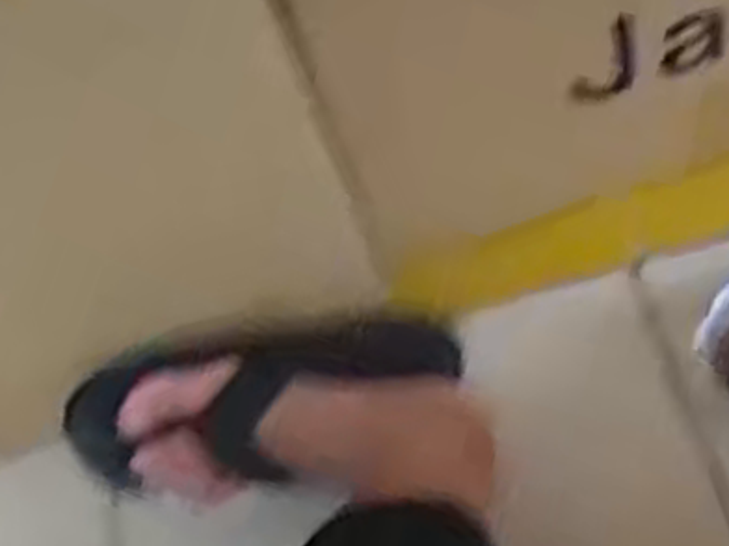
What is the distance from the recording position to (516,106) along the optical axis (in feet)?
3.17

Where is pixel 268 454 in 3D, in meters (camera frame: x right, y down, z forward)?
(-0.059, 0.116, 0.914)

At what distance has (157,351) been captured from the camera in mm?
905

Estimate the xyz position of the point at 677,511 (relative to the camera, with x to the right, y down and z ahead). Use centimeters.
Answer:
(20.6, 15.8, 88.7)

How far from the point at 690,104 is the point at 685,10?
10.5 cm

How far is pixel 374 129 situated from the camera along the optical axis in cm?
96.9

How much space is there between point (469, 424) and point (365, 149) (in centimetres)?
21.1

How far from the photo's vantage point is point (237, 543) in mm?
856

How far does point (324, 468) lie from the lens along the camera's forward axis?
90.1 centimetres

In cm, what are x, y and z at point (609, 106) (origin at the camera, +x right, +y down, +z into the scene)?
(17.7, -12.1, 97.1)

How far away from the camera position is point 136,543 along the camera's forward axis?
0.92 m

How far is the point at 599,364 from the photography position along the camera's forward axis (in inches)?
36.77

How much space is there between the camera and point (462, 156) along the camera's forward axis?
99.4 cm

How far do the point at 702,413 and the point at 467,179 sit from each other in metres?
0.25

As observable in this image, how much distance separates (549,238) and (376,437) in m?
0.24

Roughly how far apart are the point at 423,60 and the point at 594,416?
0.883 feet

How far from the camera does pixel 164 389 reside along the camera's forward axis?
35.51 inches

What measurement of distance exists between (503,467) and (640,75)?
291 millimetres
